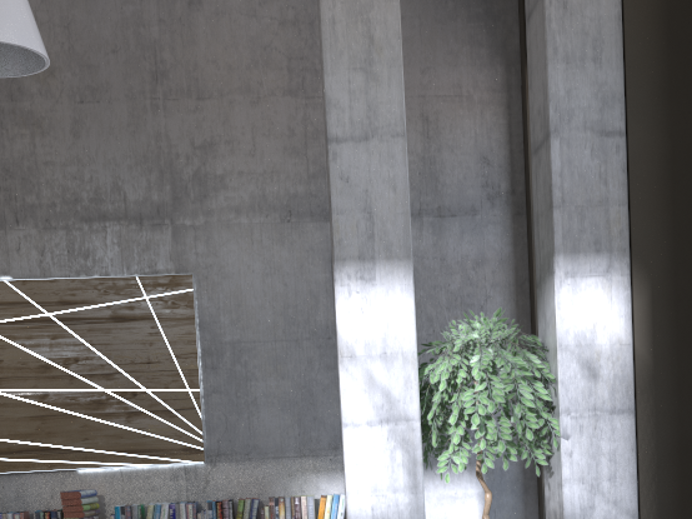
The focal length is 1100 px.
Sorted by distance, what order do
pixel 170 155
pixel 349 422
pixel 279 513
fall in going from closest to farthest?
1. pixel 349 422
2. pixel 279 513
3. pixel 170 155

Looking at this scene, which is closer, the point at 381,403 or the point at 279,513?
the point at 381,403

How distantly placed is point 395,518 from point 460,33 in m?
5.03

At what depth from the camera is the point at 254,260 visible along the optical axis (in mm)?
9173

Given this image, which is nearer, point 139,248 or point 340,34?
point 340,34

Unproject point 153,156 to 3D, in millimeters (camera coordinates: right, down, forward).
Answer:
(-1519, -774, 9258)

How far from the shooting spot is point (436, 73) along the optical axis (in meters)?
9.41

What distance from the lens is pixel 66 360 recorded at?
8.98m

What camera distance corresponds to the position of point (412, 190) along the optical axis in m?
9.28

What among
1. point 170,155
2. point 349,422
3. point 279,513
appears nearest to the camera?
point 349,422

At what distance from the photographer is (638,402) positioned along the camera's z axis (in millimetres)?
5683

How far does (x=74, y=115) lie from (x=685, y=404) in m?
5.62

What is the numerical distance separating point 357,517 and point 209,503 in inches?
130

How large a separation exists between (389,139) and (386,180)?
21cm

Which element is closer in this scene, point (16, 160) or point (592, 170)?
point (592, 170)

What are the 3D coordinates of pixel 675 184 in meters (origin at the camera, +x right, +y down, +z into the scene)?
(1.72, -0.40, 5.84)

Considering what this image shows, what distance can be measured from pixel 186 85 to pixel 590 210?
14.6ft

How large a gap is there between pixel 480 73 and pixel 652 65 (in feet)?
11.7

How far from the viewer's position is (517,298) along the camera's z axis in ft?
30.1

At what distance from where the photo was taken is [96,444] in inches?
349

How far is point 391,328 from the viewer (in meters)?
5.71

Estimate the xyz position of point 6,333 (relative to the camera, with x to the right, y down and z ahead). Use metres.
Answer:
(-2.66, 0.60, 8.95)

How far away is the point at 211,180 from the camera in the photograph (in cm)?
925
